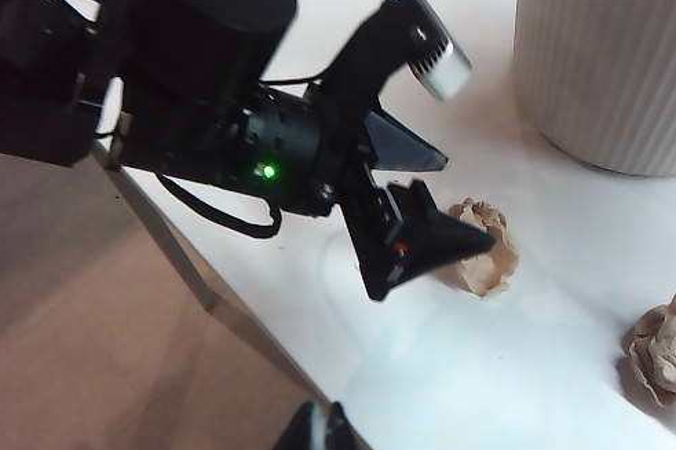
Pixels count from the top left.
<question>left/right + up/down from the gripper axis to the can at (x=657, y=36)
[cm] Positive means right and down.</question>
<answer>(+15.6, +3.6)</answer>
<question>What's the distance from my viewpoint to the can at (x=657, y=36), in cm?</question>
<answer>34.3</answer>
